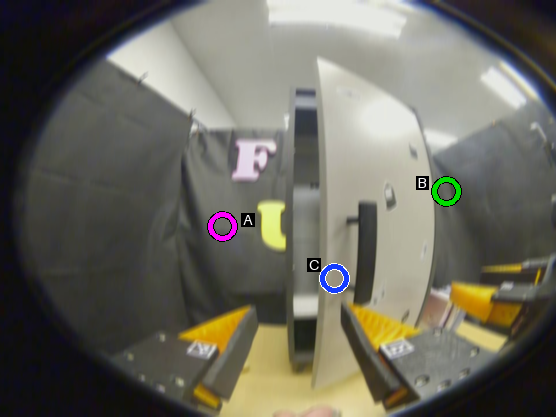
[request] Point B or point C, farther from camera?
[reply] Looks like point B.
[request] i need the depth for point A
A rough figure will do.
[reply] It's about 0.94 m away.
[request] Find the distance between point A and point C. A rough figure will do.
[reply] 0.83 m
